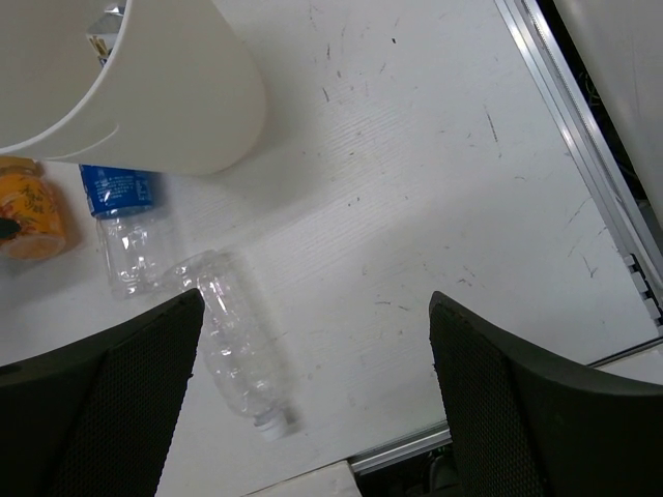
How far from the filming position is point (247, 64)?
37.7 cm

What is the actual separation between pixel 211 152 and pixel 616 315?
42.7cm

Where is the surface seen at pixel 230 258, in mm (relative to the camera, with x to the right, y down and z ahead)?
(-115, 4, 462)

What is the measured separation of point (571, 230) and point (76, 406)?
17.13 inches

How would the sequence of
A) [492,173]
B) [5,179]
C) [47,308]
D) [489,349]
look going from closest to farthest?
1. [489,349]
2. [492,173]
3. [5,179]
4. [47,308]

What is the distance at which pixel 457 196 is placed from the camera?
41.5 cm

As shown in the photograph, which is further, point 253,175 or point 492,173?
point 253,175

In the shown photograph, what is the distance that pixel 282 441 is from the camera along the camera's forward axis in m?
0.469

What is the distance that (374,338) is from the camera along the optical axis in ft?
1.447

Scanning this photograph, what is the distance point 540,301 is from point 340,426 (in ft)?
0.830

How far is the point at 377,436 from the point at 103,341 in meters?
0.410

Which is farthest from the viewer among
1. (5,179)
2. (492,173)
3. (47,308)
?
(47,308)

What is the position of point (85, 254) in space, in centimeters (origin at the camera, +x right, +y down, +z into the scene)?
(-30.2, -0.1, 49.4)

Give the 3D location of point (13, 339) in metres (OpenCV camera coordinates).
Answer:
(-0.414, 0.110, 0.522)

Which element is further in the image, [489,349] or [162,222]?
[162,222]

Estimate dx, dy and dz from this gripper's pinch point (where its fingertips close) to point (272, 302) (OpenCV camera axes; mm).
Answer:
(-60, 38, 308)

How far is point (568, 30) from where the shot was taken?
406 mm

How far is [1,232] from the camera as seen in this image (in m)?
0.403

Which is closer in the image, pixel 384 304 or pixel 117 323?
pixel 384 304

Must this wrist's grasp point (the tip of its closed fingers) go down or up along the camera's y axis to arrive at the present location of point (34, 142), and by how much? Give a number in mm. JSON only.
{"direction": "up", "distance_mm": 76}

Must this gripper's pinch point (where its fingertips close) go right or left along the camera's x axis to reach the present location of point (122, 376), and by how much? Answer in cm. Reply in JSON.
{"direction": "left", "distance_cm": 4.2}

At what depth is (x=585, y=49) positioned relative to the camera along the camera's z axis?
15.80 inches

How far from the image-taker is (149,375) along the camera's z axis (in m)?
0.107

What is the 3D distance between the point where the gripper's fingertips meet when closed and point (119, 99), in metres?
0.172

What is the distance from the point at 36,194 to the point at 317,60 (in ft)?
1.143

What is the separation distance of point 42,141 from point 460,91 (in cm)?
35.8

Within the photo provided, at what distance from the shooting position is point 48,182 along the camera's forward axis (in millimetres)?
495
